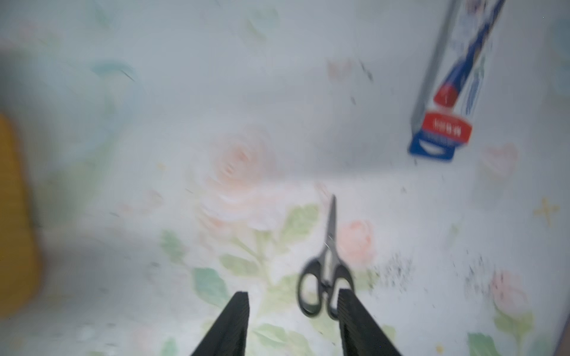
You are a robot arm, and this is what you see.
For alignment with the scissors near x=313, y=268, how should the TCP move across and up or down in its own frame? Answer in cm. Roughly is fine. 3 cm to the right, then 9 cm down
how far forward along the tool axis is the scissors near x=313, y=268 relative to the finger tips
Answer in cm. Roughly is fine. 9 cm
